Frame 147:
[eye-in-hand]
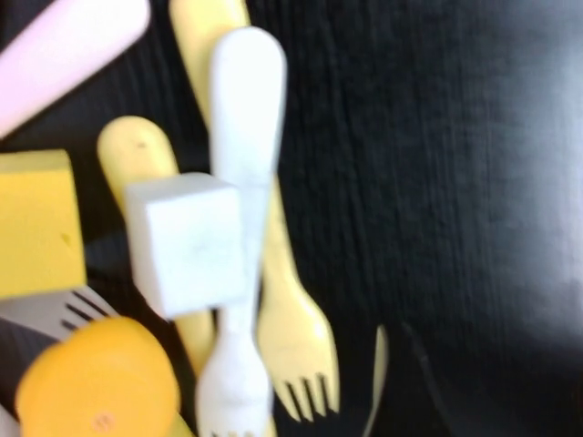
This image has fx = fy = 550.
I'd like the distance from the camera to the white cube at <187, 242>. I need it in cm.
15.8 centimetres
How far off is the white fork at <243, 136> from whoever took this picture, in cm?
16.5 centimetres
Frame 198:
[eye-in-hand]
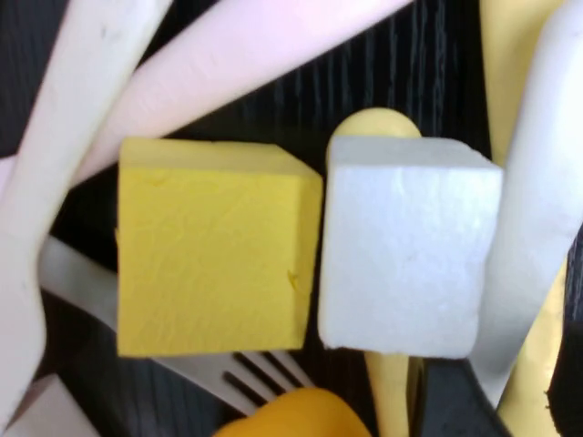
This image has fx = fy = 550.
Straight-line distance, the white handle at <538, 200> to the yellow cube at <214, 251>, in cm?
6.3 centimetres
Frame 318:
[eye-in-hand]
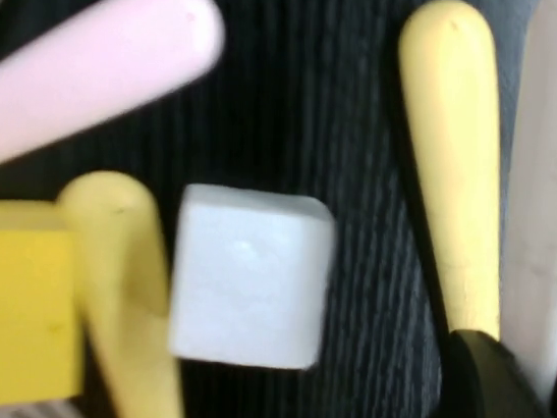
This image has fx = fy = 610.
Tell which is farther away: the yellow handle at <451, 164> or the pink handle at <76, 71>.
The yellow handle
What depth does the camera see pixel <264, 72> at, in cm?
15.4 centimetres
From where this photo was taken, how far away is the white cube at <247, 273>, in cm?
13.7 centimetres
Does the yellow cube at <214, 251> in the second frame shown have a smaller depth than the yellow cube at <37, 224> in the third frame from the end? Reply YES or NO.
YES
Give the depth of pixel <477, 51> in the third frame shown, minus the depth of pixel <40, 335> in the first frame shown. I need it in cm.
-4.1 centimetres
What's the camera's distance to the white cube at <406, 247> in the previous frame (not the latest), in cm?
9.4 centimetres
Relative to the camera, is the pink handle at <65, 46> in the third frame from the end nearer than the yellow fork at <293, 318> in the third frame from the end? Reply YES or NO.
YES
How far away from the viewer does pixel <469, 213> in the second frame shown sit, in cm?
9.3 centimetres
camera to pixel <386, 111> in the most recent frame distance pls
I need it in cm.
16.0 centimetres
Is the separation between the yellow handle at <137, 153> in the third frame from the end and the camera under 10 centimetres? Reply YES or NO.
NO
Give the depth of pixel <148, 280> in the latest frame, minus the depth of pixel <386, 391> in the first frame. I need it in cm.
6.9 centimetres
